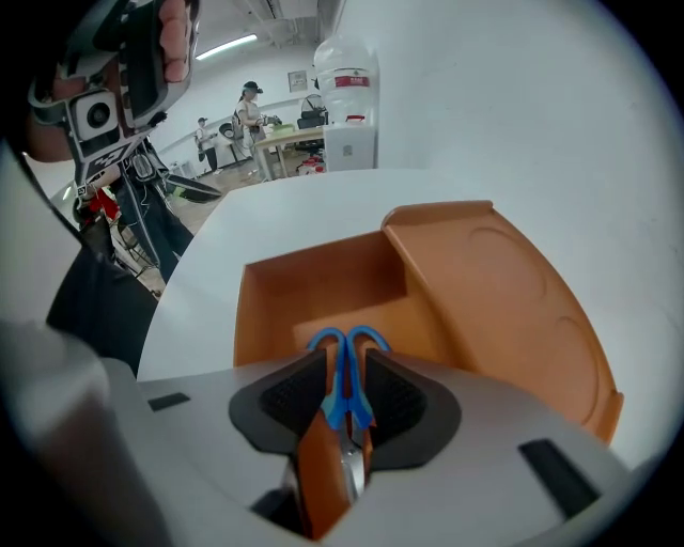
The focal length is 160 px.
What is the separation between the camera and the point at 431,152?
0.397 meters

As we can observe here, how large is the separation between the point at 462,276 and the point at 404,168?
66.6 cm

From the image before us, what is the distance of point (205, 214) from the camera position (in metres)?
1.894

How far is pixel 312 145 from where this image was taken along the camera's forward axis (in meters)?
2.256

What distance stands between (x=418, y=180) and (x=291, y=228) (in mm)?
321

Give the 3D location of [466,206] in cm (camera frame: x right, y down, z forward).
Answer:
(11.1, -5.8, 12.1)

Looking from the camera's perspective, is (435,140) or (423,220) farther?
(435,140)

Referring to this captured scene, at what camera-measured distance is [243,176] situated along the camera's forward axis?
8.845 ft

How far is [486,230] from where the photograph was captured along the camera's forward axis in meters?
0.117

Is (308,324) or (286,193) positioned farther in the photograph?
(286,193)

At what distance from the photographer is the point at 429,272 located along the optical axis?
0.317ft

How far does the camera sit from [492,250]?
10.4 centimetres

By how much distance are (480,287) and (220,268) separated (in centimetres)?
28.0

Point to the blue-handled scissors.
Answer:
[344,369]

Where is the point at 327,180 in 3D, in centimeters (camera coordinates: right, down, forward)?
(-3.8, -21.3, 34.8)

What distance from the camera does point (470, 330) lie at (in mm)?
74

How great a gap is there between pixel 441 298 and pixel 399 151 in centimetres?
73.7
